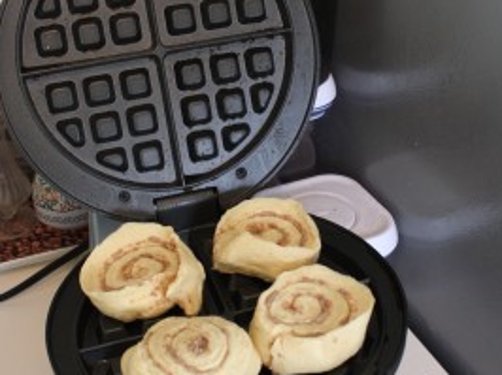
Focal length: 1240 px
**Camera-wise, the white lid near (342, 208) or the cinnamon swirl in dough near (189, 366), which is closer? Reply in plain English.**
The cinnamon swirl in dough, by the look of it.

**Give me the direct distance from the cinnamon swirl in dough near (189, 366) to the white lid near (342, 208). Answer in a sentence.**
The distance is about 33.2 centimetres.

